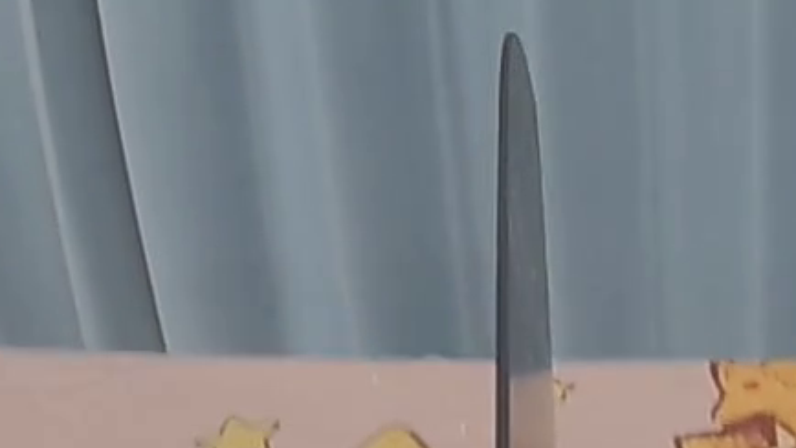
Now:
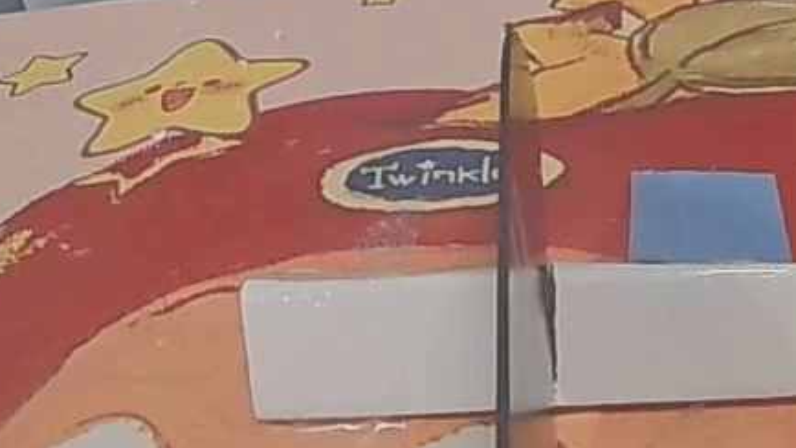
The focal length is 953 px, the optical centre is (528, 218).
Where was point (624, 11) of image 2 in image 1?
[777, 426]
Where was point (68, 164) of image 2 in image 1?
out of view
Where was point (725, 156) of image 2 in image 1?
out of view
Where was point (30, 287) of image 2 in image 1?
out of view
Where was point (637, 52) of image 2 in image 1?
out of view
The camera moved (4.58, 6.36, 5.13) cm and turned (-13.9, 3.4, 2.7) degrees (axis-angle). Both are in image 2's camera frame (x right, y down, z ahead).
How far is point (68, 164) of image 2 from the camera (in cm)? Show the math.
Match in image 1: out of view, so can't triangulate
Estimated depth ~ 28.7 cm
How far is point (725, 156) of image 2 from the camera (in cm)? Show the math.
Match in image 1: out of view, so can't triangulate
Estimated depth ~ 25.9 cm
